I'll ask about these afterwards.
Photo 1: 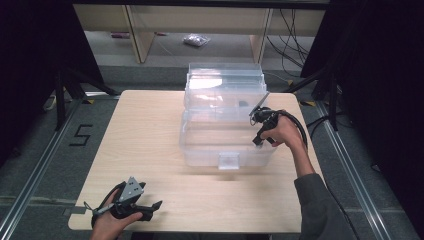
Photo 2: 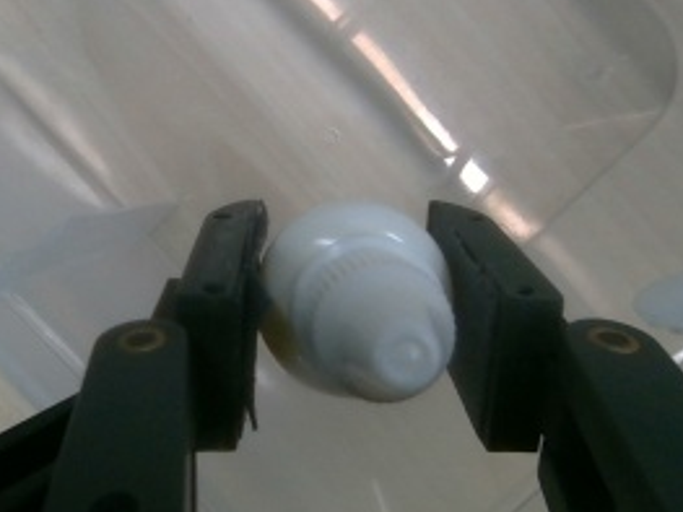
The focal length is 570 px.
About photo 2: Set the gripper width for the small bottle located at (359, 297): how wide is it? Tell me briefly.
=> About 0.027 m.
